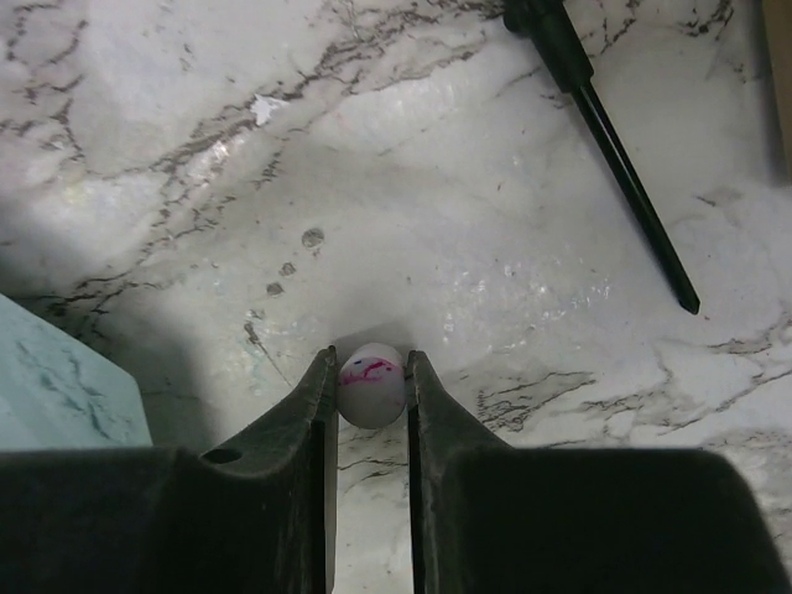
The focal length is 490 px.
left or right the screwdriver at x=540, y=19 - Right.
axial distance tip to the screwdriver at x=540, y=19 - 5.0 cm.
